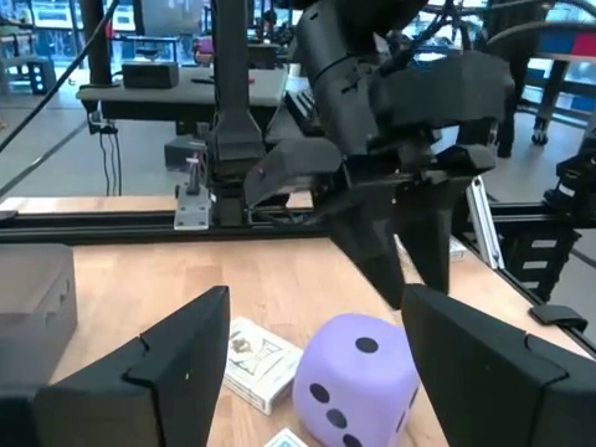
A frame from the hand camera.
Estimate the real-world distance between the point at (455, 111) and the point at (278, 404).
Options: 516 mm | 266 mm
266 mm
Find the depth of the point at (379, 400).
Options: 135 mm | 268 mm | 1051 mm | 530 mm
268 mm
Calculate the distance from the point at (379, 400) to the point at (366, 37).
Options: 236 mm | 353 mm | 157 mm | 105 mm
236 mm
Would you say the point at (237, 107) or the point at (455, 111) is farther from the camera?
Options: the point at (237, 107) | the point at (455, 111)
the point at (237, 107)
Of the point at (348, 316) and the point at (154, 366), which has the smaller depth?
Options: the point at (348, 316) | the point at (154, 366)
the point at (154, 366)
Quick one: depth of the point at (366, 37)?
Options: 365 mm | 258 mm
258 mm
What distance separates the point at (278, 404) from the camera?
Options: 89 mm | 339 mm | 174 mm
339 mm
